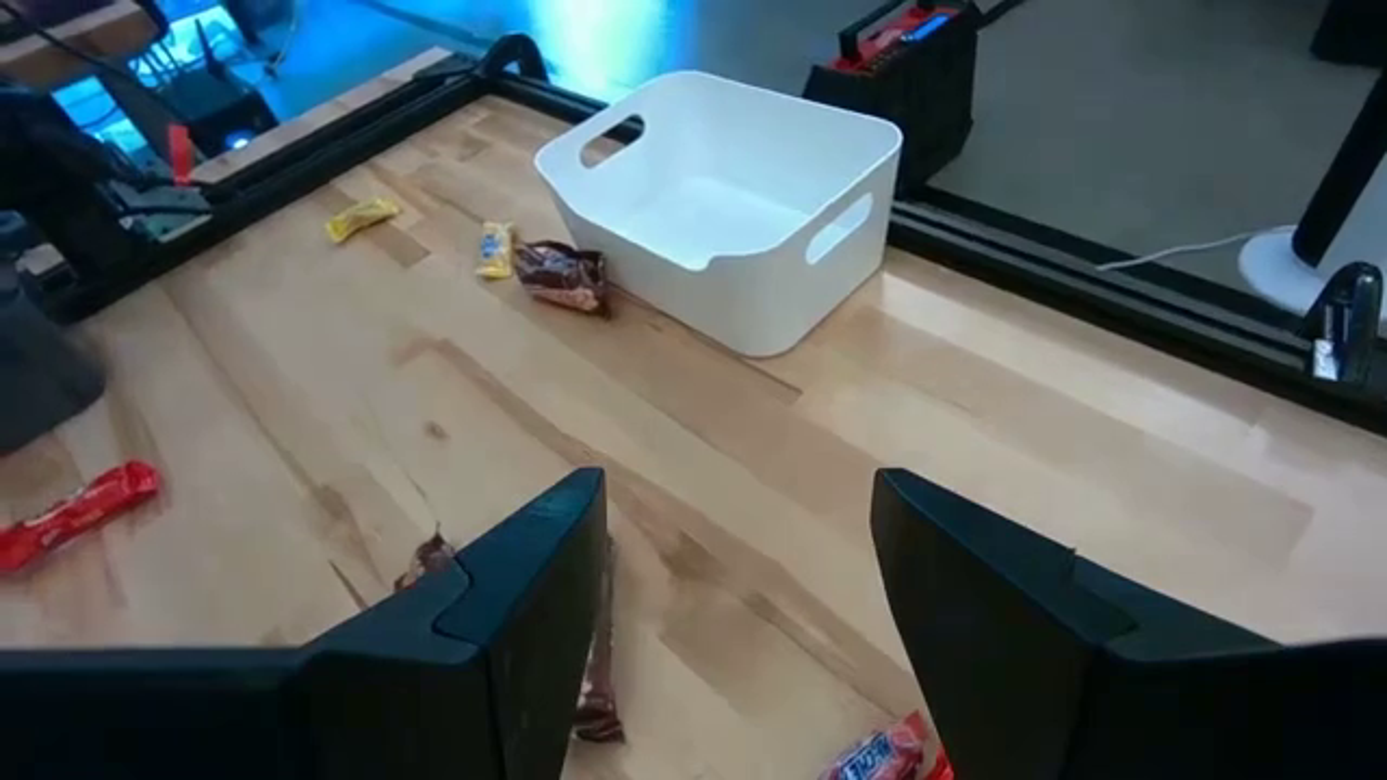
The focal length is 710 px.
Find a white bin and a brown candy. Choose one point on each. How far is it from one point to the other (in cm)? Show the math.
White bin: pixel (733, 213), depth: about 48.8 cm
Brown candy: pixel (560, 271), depth: about 43.7 cm
Difference in the image plane: about 12.1 cm
Depth difference = 48.8 - 43.7 = 5.1 cm
Straight-line distance = sqrt(difference in the image plane^2 + depth difference^2) = sqrt(12.1^2 + 5.1^2) = 13.1 cm
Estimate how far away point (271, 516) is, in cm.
38.3
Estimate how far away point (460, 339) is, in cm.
45.5
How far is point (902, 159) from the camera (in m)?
1.76
